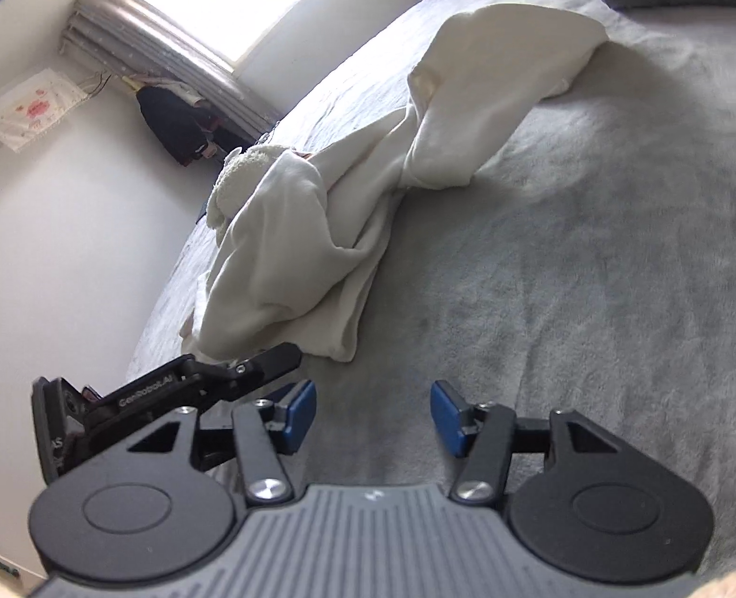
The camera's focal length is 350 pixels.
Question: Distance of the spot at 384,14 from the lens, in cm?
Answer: 176.2

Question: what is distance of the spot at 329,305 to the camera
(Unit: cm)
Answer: 26.2

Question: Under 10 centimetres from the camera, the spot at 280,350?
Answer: No.

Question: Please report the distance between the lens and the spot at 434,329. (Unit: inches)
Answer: 7.2

